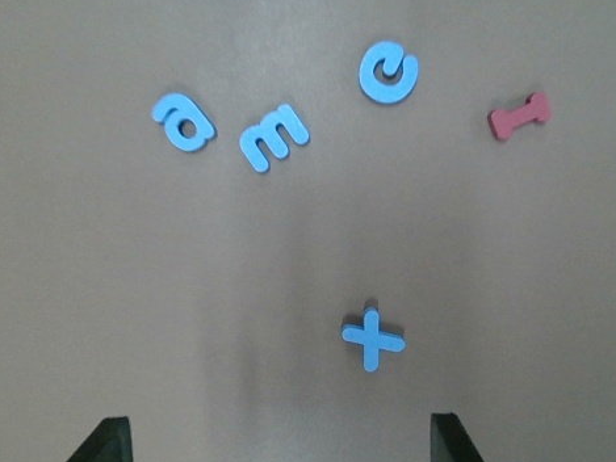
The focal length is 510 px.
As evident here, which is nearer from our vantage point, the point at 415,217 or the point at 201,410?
the point at 415,217

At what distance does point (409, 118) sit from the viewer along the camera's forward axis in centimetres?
28.6

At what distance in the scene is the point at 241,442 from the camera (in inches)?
12.51

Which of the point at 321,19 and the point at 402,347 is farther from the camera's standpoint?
the point at 402,347

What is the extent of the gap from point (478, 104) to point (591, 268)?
0.388 feet

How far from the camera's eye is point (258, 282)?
30.2cm

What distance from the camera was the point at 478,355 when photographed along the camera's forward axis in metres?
0.305

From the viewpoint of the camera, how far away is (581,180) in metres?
0.288

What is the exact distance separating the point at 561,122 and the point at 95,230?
276mm

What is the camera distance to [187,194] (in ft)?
0.970

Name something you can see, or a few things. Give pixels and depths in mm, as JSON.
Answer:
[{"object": "dark red letter", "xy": [520, 116], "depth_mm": 278}, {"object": "cross", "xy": [374, 339], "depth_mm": 298}]

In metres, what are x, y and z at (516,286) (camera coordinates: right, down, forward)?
(0.124, 0.033, 0.298)

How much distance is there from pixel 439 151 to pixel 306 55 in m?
0.092

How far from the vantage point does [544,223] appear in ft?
0.959

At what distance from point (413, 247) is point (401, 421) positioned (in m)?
0.111

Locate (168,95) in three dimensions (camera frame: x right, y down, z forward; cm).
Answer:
(-7.8, -7.6, 28.7)

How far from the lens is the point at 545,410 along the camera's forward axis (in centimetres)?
30.9

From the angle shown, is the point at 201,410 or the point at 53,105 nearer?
the point at 53,105
